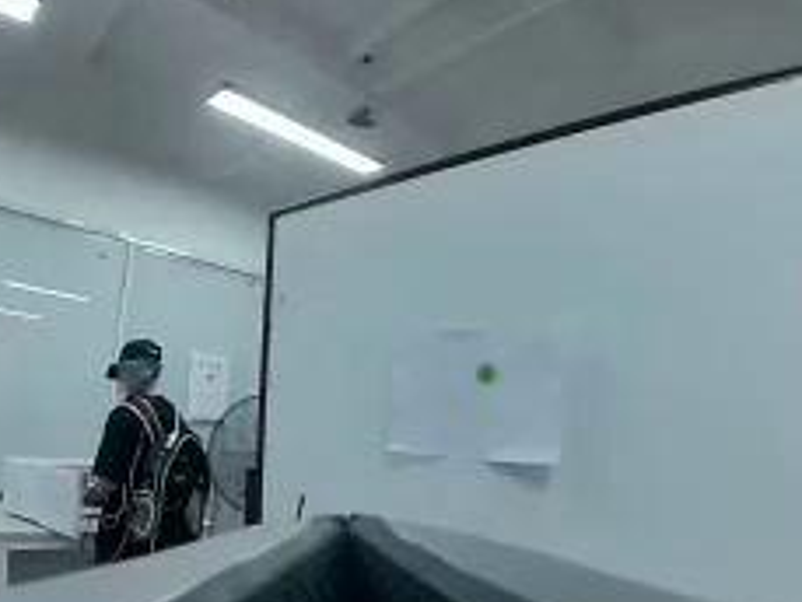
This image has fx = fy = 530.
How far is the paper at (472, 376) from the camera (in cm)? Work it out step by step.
Actual size ≈ 21.6 cm
Opposite edges: (472, 330), (472, 460)
Size in pixels = 460 − 330 = 130 px
Distance from the camera = focal length × actual size ÷ size in pixels = 530 × 21.6 ÷ 130 = 88.1 cm
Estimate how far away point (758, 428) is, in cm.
58.1
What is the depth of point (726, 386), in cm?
62.2
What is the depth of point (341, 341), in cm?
105.3
